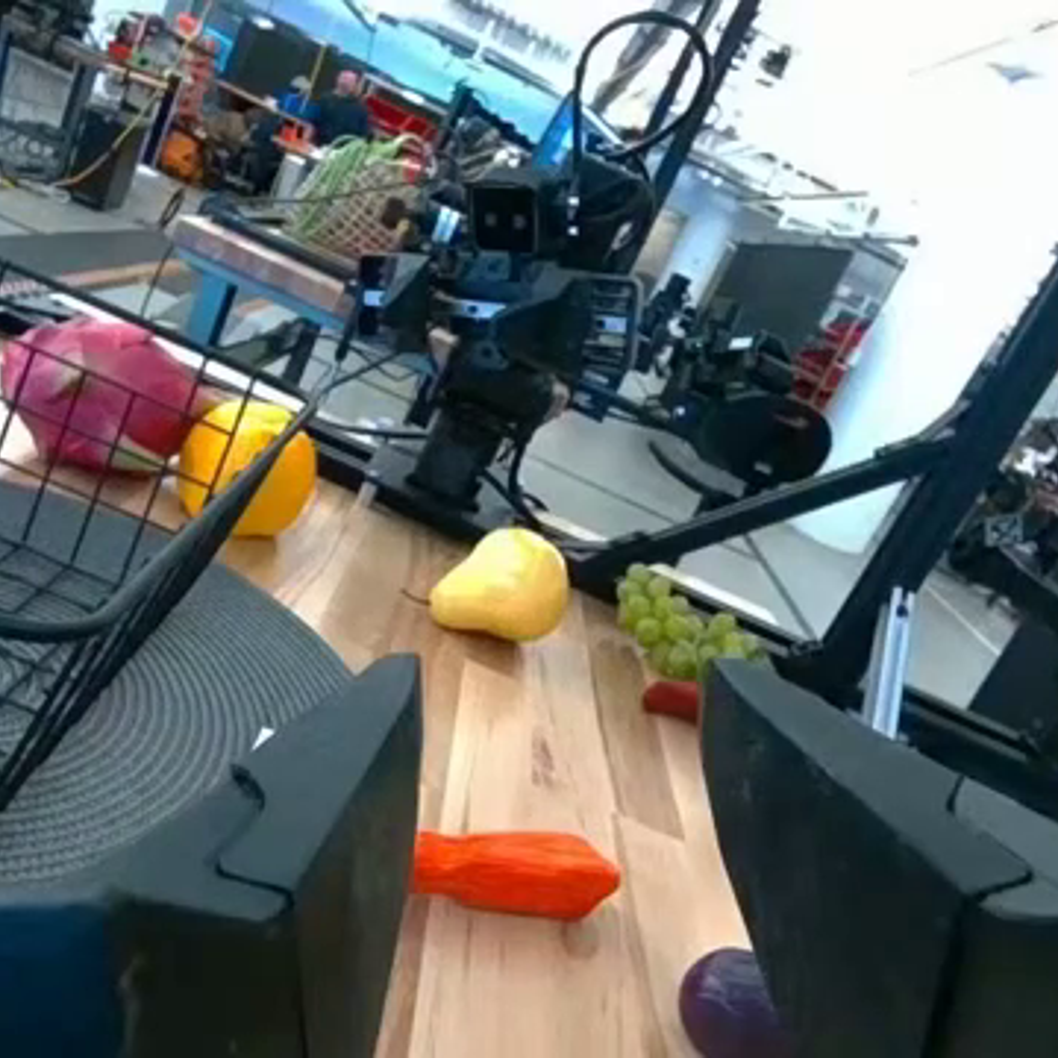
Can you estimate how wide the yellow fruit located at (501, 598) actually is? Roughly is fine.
7 cm.

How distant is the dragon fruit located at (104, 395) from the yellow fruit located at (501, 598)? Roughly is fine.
26 cm.

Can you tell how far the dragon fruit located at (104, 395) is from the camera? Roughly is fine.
55 cm.

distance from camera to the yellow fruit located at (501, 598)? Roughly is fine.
59 cm.

